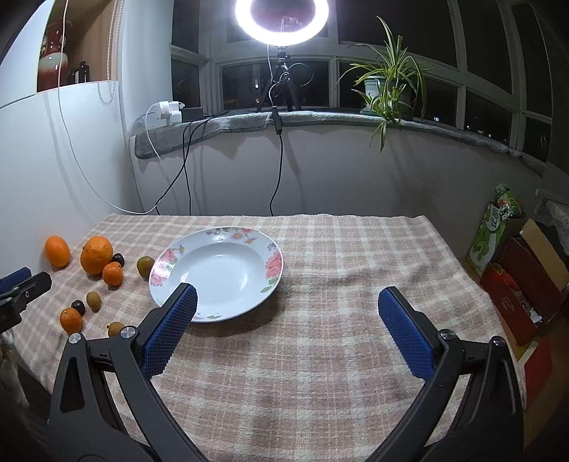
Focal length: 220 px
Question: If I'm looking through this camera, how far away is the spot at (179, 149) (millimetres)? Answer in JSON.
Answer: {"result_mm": 534}

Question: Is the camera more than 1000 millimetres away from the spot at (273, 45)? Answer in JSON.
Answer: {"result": false}

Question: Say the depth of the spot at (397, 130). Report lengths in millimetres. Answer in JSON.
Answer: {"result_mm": 460}

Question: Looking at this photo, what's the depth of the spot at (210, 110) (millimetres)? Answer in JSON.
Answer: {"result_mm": 1138}

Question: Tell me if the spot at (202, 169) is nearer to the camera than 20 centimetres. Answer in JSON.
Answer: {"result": false}

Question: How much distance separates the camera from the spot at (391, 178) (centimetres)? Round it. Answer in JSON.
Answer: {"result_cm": 53}

